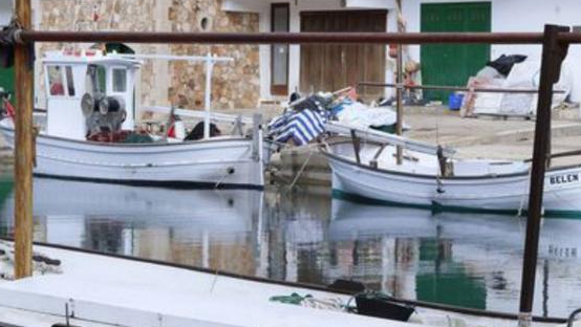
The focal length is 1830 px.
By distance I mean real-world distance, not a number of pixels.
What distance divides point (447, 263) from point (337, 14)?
19001 millimetres

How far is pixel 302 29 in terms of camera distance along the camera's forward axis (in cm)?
4112

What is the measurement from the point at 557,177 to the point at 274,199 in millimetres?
6234

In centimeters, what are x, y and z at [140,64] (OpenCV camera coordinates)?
(-294, -193, 3586)

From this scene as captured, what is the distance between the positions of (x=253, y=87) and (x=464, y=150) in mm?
10457

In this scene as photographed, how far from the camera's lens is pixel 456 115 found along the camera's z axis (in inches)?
1461

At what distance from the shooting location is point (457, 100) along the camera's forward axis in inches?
1485

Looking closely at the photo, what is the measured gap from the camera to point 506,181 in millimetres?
28923

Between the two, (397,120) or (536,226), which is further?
(397,120)

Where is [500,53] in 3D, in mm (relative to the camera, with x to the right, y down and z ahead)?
(4312, -2247, 37570)

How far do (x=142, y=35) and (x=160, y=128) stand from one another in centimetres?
2557

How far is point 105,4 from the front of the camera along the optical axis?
43521mm

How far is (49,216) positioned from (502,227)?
700cm

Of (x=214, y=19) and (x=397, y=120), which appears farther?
(x=214, y=19)

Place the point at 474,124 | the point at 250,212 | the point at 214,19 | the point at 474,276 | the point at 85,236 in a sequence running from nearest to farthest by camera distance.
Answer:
the point at 474,276 < the point at 85,236 < the point at 250,212 < the point at 474,124 < the point at 214,19

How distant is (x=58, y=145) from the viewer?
3600 centimetres

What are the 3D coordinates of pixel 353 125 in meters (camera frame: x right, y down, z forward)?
(1.12, -0.68, 32.42)

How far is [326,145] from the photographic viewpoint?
108 ft

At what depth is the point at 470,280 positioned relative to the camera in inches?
824

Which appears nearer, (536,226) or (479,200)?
(536,226)

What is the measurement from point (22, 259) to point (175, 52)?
29.1 meters

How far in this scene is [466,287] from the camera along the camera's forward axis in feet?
66.3

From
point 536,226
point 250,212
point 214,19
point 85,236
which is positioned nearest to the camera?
point 536,226
